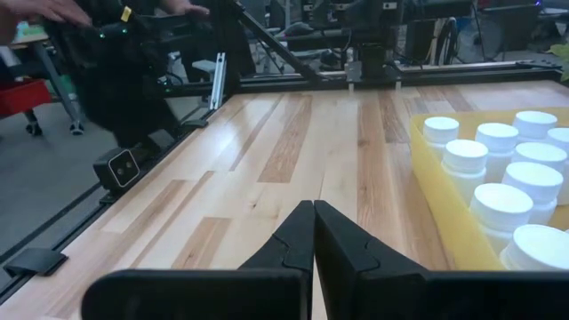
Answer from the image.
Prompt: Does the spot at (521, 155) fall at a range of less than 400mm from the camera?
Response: Yes.

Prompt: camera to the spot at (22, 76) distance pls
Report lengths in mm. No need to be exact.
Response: 2749mm.

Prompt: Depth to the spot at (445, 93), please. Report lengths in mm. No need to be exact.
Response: 610mm.

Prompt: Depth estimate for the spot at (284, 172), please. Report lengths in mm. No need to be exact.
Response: 409mm.

